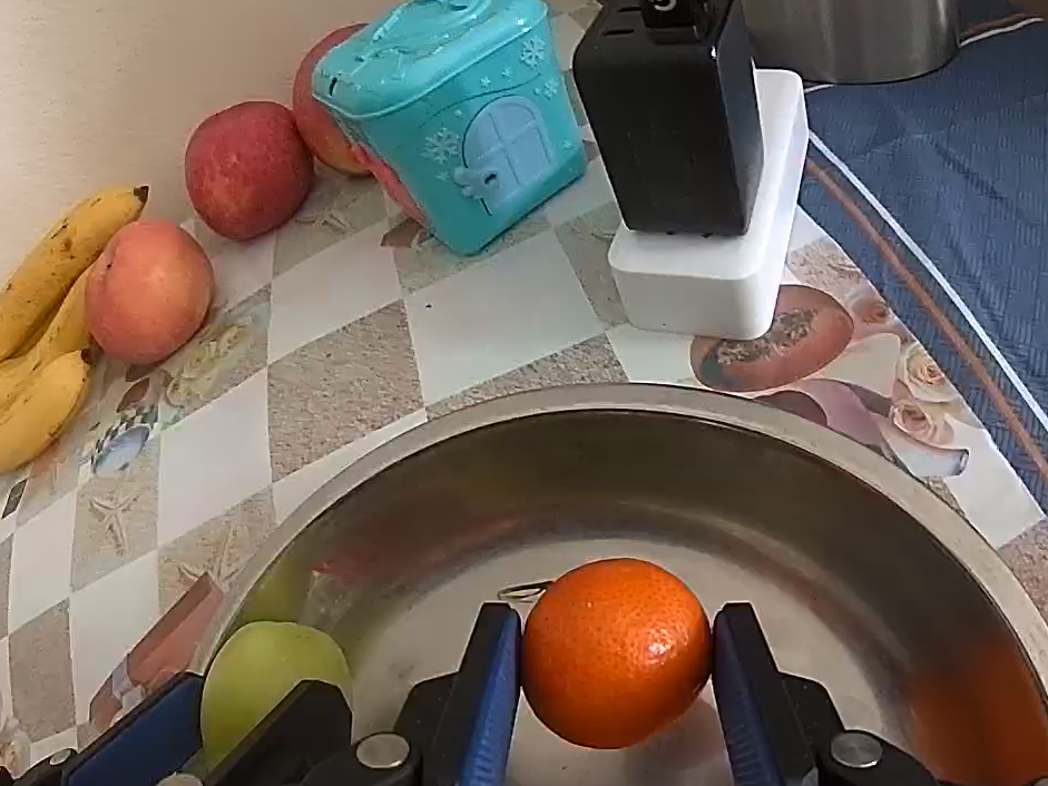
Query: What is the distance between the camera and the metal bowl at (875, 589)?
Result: Roughly 14.7 cm.
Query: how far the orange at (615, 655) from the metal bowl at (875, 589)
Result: Roughly 7.3 cm.
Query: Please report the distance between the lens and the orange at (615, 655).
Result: Roughly 10.7 cm.
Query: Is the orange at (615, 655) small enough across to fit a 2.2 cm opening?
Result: No.
